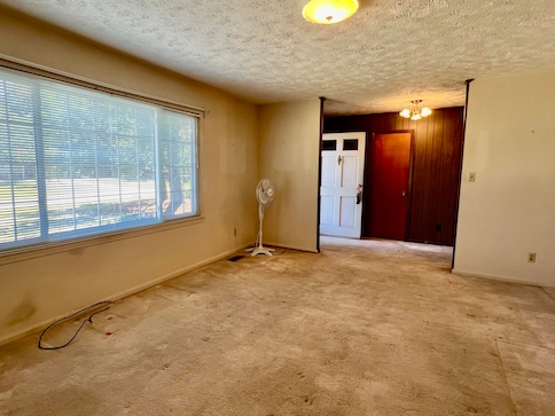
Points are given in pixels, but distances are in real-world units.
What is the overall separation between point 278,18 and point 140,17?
0.98 meters

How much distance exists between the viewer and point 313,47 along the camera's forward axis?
263 cm

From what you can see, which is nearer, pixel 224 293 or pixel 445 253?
pixel 224 293

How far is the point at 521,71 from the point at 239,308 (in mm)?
3805

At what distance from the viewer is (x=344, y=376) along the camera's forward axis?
193 cm

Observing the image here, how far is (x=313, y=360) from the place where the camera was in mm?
2072

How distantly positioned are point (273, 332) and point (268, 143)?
324cm

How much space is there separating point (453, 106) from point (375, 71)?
2650 millimetres

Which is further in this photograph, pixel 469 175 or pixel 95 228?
pixel 469 175

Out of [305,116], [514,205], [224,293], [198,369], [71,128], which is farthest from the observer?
[305,116]

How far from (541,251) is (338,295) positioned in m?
2.38

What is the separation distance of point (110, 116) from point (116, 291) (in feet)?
5.55

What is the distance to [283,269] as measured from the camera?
3.93 metres

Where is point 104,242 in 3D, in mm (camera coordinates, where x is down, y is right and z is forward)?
(320, -1629, 2681)

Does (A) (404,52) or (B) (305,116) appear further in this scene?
(B) (305,116)

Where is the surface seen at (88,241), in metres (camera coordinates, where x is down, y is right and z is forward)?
(0.29, -1.69, 2.54)

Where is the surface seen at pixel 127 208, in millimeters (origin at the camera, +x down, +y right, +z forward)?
(-2, -1529, 2913)

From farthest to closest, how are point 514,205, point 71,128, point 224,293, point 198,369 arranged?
point 514,205 > point 224,293 > point 71,128 > point 198,369

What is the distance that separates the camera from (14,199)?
203cm

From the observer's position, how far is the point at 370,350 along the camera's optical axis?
2229 mm

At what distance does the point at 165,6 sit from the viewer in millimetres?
1897

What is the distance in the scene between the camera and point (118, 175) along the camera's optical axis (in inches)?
109

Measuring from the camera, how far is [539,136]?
11.6ft
